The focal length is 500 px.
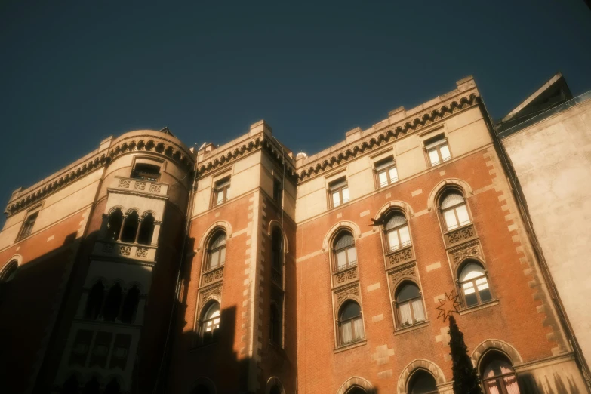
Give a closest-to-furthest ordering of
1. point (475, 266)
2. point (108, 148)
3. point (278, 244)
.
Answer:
1. point (475, 266)
2. point (278, 244)
3. point (108, 148)

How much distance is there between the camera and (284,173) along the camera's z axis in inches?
1268

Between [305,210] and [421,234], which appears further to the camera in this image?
[305,210]

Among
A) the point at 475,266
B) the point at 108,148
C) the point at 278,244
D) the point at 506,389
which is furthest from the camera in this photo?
the point at 108,148

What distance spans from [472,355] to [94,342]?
1639 cm

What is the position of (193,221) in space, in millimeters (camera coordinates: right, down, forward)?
(-6175, 1486, 30375)

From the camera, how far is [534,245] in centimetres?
2167

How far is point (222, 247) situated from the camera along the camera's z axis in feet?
92.0

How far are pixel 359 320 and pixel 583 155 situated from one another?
1410 cm

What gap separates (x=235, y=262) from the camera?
26.1 m

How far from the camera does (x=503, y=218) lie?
2277 centimetres

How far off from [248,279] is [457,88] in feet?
52.9

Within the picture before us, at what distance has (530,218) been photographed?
25500 millimetres

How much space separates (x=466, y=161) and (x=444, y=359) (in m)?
10.5

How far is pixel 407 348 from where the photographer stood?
21984 millimetres

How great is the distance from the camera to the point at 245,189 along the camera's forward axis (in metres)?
29.3

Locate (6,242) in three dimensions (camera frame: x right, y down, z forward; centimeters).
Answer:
(-2040, 322, 3538)

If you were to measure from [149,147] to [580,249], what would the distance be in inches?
959

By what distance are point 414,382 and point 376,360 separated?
1.97m

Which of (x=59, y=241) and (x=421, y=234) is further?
(x=59, y=241)

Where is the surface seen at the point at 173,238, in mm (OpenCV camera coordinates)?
(-6996, 2412, 28859)

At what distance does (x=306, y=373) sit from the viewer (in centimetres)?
2431

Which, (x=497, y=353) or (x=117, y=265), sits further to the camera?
(x=117, y=265)
